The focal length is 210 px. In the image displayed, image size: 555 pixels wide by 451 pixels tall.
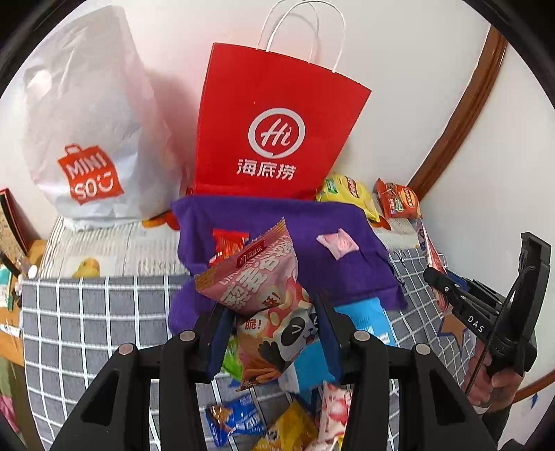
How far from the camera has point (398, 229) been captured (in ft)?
1.78

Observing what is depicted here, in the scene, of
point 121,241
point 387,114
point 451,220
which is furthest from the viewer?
point 451,220

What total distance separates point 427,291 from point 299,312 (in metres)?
0.47

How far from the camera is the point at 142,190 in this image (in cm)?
26.0

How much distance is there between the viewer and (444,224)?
1.853 ft

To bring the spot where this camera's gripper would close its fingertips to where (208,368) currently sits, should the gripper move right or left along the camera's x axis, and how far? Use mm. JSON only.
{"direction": "left", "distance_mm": 23}

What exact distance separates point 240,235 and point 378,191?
1.542 feet

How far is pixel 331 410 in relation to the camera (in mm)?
156

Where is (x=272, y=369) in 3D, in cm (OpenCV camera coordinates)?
(-0.1, 6.2, 8.9)

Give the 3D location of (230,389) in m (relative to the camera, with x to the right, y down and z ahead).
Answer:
(-0.051, 0.176, 0.205)

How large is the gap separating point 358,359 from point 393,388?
308 millimetres

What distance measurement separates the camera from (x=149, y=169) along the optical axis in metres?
0.24

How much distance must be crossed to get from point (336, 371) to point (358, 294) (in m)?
0.30

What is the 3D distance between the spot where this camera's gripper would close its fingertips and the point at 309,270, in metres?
0.22

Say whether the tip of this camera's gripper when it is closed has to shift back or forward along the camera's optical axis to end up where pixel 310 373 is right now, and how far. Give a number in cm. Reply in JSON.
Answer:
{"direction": "forward", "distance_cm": 6.1}

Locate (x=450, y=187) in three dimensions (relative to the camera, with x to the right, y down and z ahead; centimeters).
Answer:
(59.2, -17.9, 51.8)

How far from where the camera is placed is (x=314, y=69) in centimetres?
20.8

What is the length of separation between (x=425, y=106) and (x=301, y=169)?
41.9 cm

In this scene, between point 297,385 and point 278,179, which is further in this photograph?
point 278,179

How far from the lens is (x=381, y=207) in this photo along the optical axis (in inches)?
22.86

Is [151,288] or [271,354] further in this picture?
[151,288]

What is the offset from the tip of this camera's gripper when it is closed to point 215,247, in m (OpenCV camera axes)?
(-0.086, -0.025, 0.178)

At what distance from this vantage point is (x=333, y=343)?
0.08m

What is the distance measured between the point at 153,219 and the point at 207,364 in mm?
328

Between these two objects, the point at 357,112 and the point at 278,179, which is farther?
the point at 278,179

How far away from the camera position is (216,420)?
0.17 m

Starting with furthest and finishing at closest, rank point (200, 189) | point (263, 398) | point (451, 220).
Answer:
point (451, 220) > point (200, 189) > point (263, 398)
